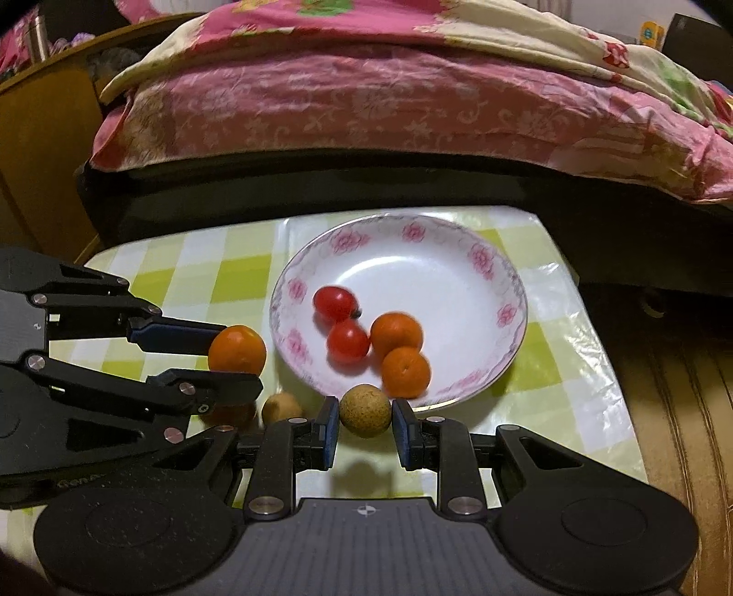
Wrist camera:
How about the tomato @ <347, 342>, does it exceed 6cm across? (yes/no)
No.

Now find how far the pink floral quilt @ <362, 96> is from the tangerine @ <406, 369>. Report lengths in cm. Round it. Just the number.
25

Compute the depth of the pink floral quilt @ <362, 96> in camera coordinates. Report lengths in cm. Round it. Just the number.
27

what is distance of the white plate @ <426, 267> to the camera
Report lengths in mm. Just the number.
282

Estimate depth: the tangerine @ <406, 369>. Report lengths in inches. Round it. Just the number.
8

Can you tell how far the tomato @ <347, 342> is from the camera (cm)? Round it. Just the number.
22

